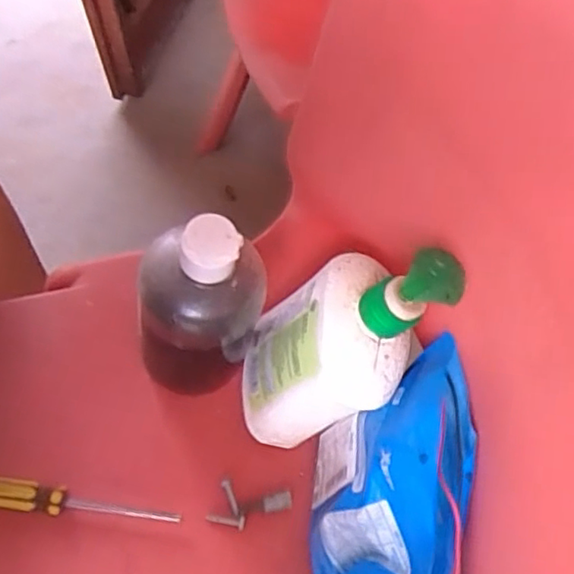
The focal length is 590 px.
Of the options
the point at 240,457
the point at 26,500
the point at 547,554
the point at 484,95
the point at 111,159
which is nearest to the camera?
the point at 547,554

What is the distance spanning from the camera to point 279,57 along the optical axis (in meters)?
0.587

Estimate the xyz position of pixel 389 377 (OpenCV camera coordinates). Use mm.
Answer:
(56, 50, 326)

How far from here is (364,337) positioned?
322 millimetres

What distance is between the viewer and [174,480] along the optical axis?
395 millimetres

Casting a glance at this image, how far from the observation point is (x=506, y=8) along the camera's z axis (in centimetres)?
25.0

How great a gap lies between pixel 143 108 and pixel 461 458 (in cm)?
86.2

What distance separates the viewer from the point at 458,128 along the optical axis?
301mm

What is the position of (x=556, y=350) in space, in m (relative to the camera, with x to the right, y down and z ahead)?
(0.113, 0.026, 0.248)

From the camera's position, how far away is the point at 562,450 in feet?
0.775

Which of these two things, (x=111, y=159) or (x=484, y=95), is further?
(x=111, y=159)

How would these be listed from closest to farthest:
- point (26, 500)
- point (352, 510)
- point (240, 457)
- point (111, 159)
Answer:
point (352, 510) < point (26, 500) < point (240, 457) < point (111, 159)

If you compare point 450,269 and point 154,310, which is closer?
point 450,269

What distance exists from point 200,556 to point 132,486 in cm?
6.4

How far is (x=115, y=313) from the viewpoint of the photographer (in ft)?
1.458

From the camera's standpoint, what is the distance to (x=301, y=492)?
0.395 metres

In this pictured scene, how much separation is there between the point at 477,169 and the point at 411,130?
0.052m

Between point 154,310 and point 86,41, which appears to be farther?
point 86,41

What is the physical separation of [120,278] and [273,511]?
0.204 meters

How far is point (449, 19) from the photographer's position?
0.282m

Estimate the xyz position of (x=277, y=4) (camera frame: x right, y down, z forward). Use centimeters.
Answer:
(-1.0, -30.1, 63.1)

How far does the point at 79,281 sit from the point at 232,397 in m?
0.147

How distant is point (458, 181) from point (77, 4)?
99.5cm
